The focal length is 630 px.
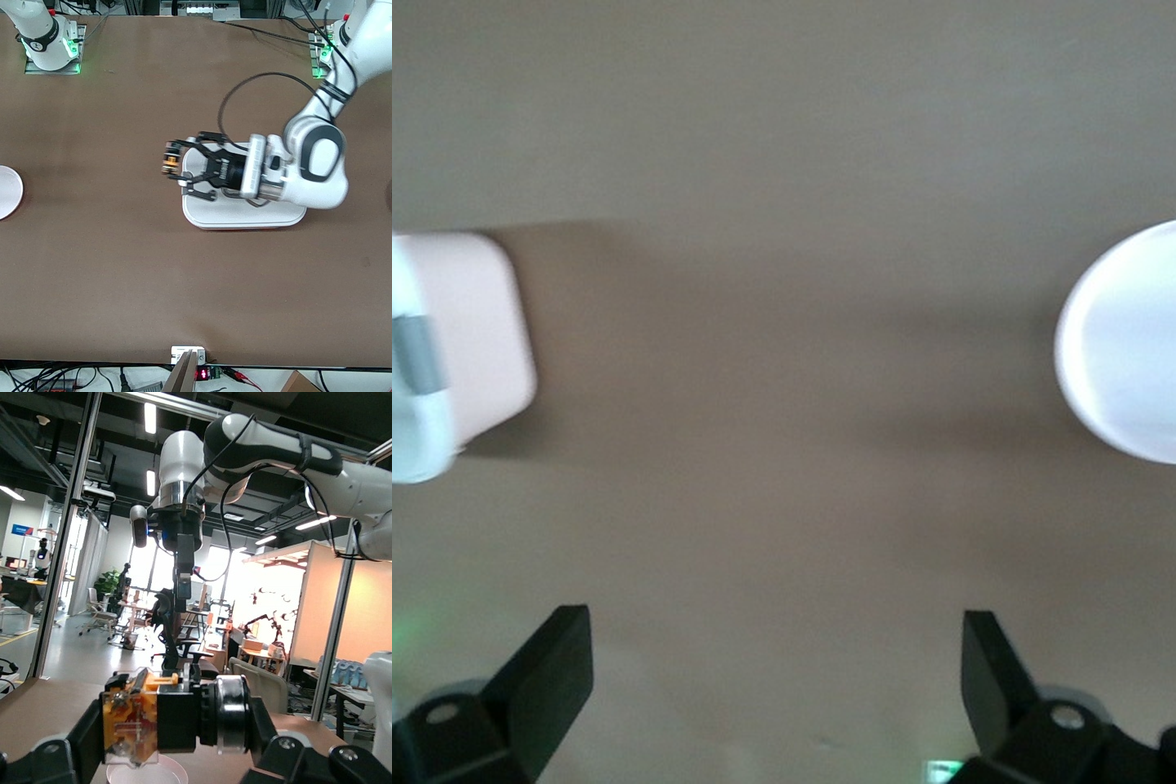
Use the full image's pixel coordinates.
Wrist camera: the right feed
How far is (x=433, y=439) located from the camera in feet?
1.863

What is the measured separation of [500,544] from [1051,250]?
710 millimetres

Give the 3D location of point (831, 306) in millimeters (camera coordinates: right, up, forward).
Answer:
(43, 75, 555)

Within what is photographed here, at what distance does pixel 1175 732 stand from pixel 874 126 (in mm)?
485

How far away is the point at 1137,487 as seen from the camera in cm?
49.8

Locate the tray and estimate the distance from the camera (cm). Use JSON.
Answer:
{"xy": [458, 350], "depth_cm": 58.3}

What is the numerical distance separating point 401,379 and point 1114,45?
61.8 centimetres

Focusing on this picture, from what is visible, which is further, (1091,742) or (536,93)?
(536,93)

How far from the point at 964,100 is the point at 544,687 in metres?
0.480

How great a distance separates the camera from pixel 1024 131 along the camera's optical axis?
0.460m

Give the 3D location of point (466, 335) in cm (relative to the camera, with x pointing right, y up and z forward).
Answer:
(-29.0, 5.2, 59.5)

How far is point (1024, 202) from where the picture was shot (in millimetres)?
473

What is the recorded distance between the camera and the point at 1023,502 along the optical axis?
0.537 m

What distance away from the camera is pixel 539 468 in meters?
0.739

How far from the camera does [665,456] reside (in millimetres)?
667

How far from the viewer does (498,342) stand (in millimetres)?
636

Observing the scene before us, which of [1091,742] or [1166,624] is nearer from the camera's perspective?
[1091,742]

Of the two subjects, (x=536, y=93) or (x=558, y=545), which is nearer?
(x=536, y=93)
